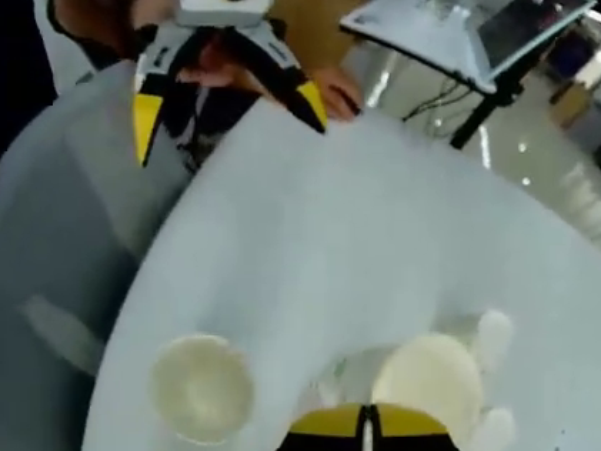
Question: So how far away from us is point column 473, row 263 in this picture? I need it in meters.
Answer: Approx. 0.377 meters

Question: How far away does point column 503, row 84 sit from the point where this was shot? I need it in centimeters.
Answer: Approx. 47.5 centimeters

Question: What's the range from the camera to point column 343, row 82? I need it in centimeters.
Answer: Approx. 44.6 centimeters

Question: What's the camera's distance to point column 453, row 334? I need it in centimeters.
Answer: Approx. 26.3 centimeters

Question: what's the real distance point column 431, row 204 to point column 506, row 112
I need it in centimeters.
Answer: Approx. 345.2 centimeters

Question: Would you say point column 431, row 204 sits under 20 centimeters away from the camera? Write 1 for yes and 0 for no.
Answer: 0

